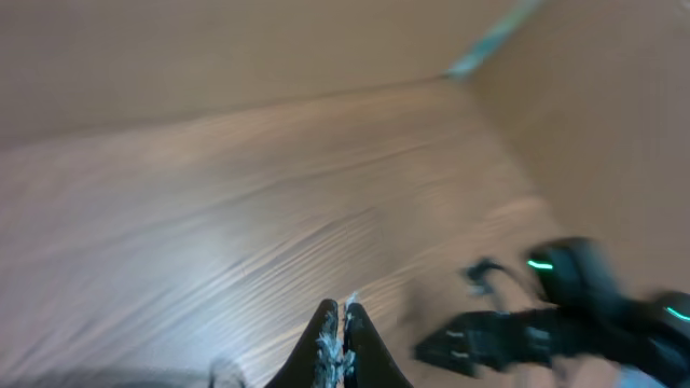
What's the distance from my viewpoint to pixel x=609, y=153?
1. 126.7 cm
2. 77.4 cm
2

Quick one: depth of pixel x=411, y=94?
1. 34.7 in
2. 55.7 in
1

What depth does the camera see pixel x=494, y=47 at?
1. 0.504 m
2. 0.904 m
2

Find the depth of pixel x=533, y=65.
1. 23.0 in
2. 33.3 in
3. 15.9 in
2

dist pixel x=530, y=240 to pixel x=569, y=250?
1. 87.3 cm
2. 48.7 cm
2

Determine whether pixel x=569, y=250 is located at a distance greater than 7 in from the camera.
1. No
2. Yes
2

